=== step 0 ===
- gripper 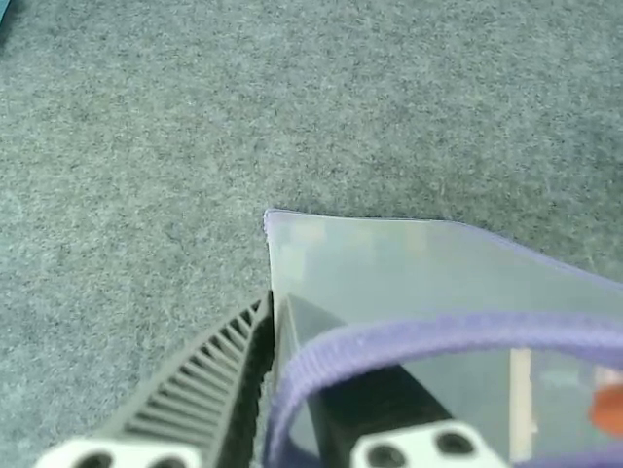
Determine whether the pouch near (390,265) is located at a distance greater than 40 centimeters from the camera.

No.

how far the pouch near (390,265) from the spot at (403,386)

~17.5 centimeters.

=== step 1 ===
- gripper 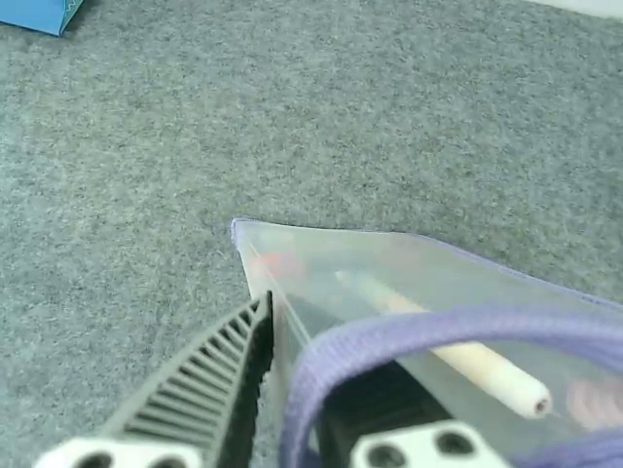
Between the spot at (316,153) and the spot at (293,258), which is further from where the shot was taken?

The spot at (316,153).

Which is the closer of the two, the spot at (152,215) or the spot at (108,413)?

The spot at (108,413).

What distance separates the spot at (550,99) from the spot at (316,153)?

~20.7 centimeters.

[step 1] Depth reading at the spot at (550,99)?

~36.7 centimeters.

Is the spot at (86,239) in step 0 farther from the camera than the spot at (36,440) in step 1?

Yes.

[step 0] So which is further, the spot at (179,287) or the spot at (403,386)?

The spot at (179,287).

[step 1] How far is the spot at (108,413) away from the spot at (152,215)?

~12.2 centimeters.

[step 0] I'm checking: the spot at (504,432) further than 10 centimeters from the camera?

Yes.

